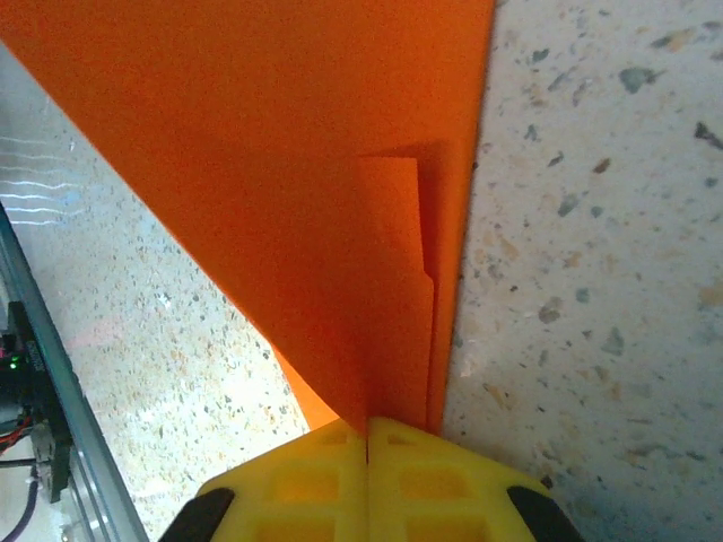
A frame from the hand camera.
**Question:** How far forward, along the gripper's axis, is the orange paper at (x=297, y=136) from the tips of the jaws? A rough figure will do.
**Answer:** 0.03 metres.

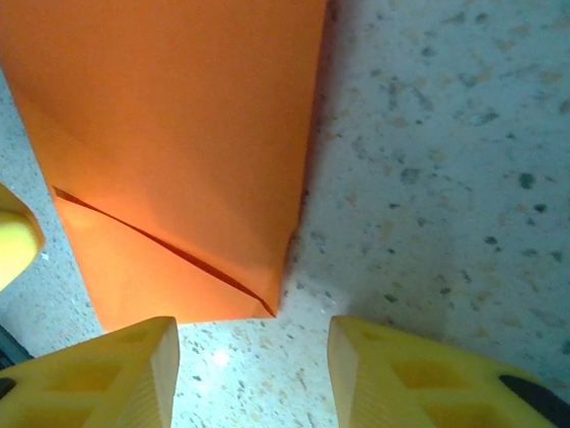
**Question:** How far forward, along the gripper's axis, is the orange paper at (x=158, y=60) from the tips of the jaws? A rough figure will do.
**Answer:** 0.04 metres.

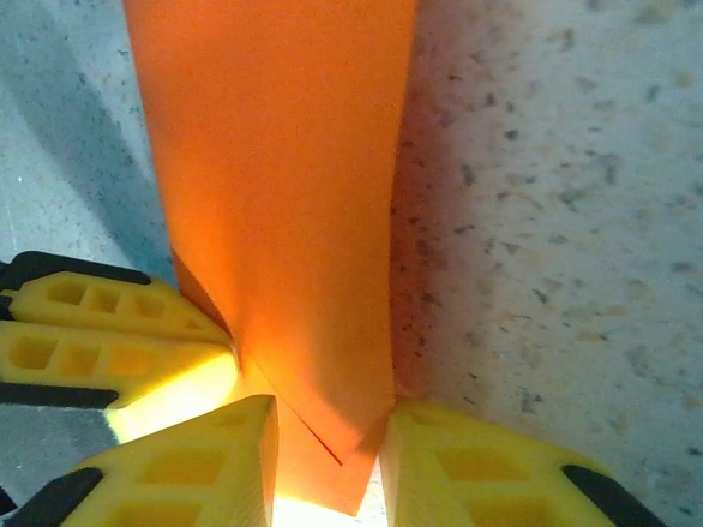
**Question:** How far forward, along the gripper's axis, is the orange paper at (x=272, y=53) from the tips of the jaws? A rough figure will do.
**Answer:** 0.03 metres.

